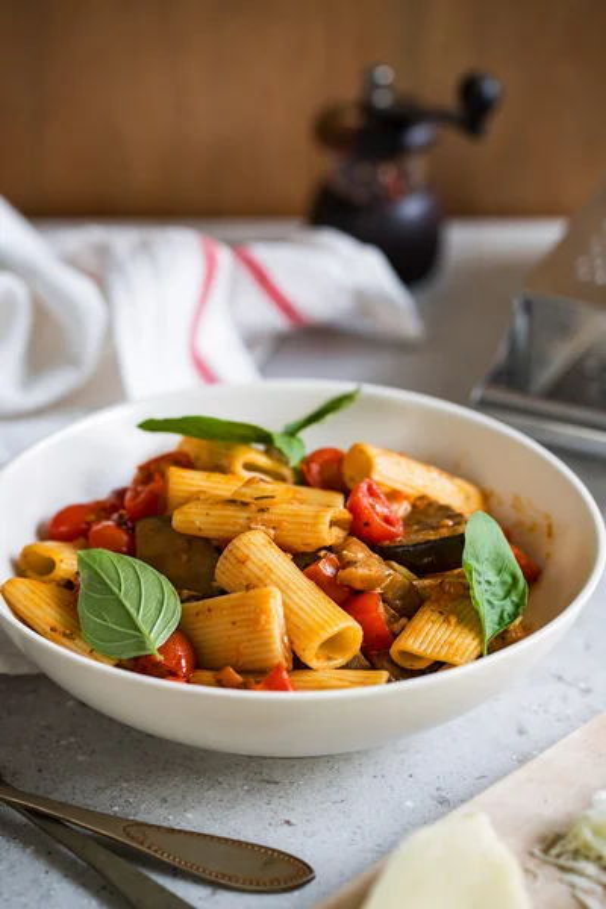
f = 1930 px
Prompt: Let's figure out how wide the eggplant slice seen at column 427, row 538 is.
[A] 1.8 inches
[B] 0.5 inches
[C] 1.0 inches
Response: C

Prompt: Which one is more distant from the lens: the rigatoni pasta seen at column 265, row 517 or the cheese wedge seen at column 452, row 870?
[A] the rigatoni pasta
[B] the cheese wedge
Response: A

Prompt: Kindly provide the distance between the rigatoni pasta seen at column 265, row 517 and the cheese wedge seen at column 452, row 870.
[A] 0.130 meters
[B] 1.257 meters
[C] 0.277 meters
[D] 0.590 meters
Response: A

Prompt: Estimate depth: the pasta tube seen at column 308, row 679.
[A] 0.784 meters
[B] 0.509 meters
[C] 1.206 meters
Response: B

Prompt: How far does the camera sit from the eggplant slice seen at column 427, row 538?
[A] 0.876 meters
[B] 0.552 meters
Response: B

